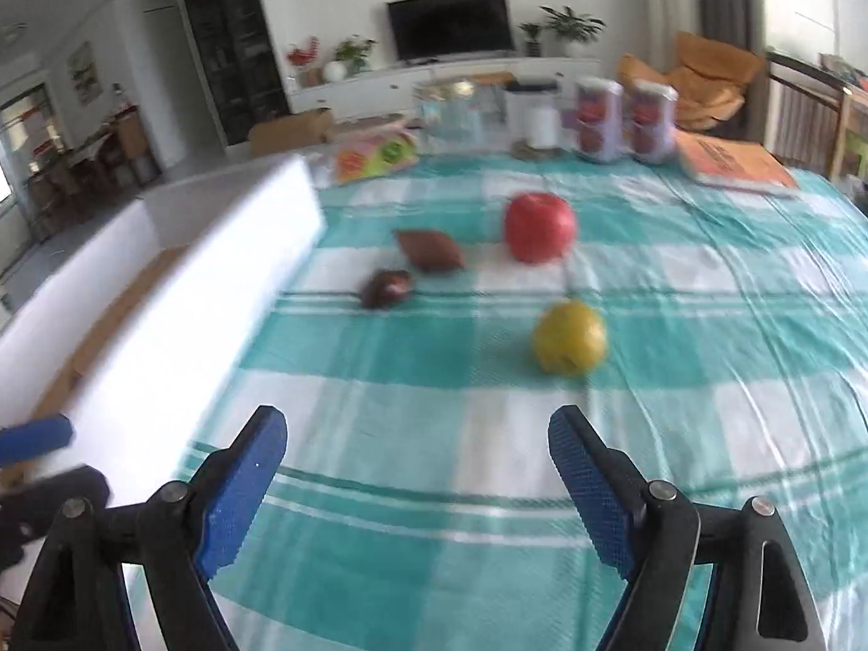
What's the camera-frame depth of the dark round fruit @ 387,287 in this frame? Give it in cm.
31.2
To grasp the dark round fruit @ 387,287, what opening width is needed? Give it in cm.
4.2
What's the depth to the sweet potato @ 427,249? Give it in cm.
34.1
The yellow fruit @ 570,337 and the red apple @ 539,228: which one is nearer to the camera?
yellow fruit
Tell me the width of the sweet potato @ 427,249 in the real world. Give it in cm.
3.9
